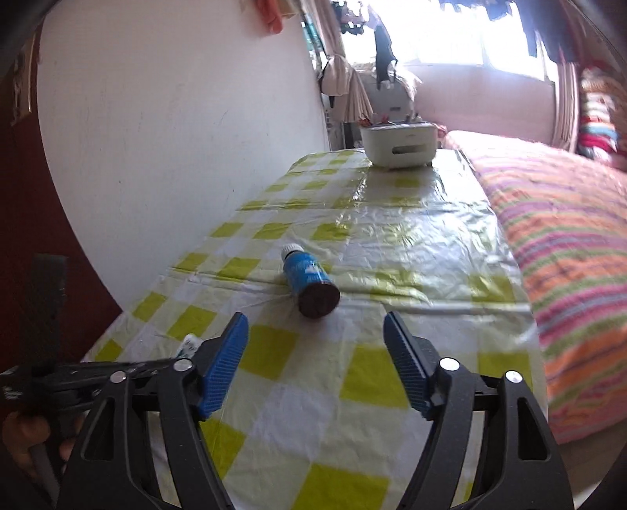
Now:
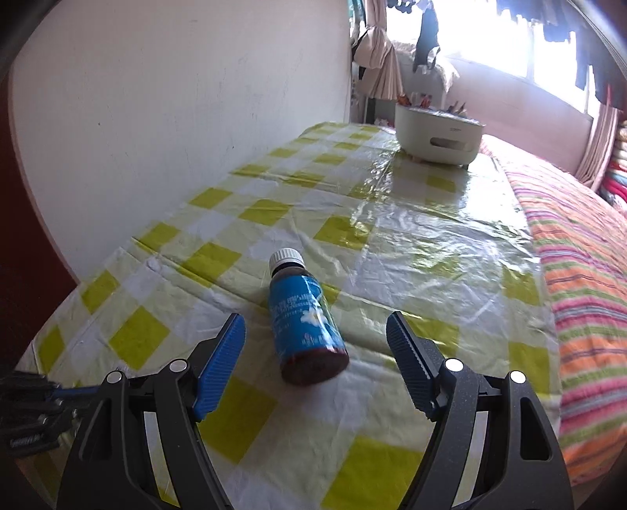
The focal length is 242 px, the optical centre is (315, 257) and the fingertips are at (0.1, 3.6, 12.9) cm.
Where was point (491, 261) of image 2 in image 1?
[449, 227]
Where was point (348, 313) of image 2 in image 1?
[339, 276]
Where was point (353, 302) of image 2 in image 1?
[342, 270]
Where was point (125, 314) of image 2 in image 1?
[177, 313]
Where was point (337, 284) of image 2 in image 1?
[330, 263]
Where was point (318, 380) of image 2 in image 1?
[324, 312]
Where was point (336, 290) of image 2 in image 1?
[329, 266]
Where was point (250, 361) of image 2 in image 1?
[277, 315]
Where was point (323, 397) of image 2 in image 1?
[329, 326]
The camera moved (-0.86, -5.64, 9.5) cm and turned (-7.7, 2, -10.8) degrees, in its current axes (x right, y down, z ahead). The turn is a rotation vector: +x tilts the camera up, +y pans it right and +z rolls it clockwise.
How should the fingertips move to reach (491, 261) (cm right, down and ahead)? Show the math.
Match in image 1: (449, 227)
Lens distortion: too large to triangulate
Estimated depth: about 23.2 cm
Right of the camera: about 21.0 cm
Down from the camera: about 0.5 cm
From the fingertips = (right, down, depth) - fingertips = (21.0, 0.5, 23.2) - (0.1, 3.6, 12.9) = (20.9, -3.1, 10.3) cm
Between the fingers? no
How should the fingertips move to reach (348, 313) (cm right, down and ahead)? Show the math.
Match in image 1: (339, 276)
Lens distortion: small
Corrected for the turn = (339, 276) rotated by (7.7, -2, 10.8) degrees = (330, 247)
Disparity in y = 247 - 313 = -66 px
Pixels from centre = 247 - 257 = -10 px
Depth = (focal length * move down - pixels from centre * move ahead) / disparity = (242 * (-5.64) - (-10) * 9.5) / (-66) = (-1364.88 - (-95)) / (-66) = -1269.88 / (-66) = 19.2 cm
Right of the camera = (x - centre x) * depth / focal length = (348 - 315) * 19.2 / 242 = 2.6 cm
Down from the camera = (y - centre y) * depth / focal length = (313 - 257) * 19.2 / 242 = 4.4 cm
From the fingertips = (right, down, depth) - fingertips = (2.6, 4.4, 19.2) - (0.1, 3.6, 12.9) = (2.5, 0.8, 6.3) cm
Between the fingers? no
